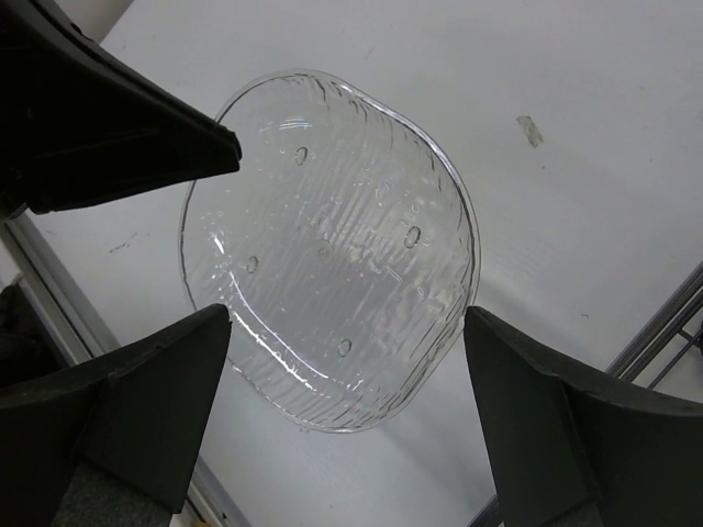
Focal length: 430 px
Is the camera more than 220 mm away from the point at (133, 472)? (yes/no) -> no
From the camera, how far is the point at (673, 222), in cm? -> 28.9 cm
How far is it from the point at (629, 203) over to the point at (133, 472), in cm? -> 32.9 cm
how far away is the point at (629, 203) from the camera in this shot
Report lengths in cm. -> 30.1 cm
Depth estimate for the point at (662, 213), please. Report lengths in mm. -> 292 mm
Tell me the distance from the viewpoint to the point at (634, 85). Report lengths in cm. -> 32.0 cm
